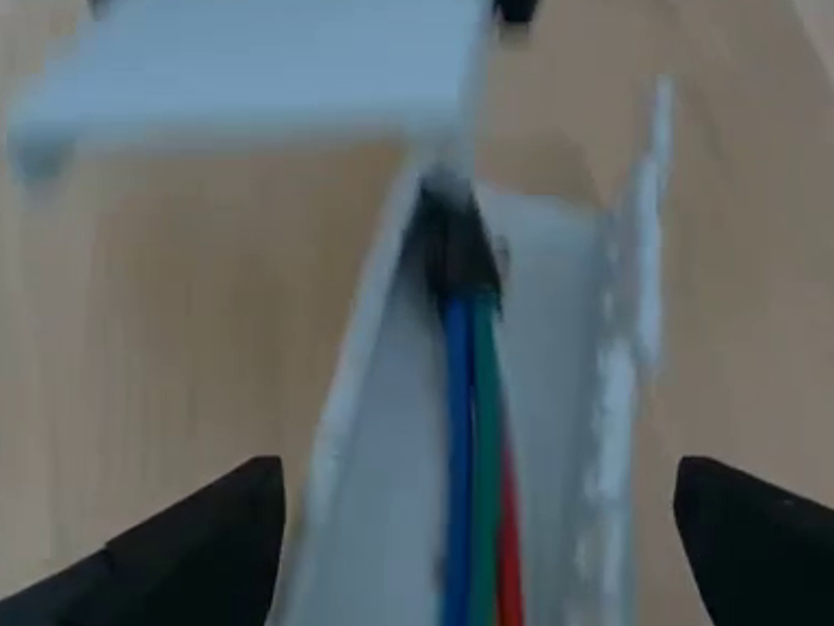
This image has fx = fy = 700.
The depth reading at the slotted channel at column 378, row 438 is 149 mm.
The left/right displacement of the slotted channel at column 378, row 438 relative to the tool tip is 21 mm left.
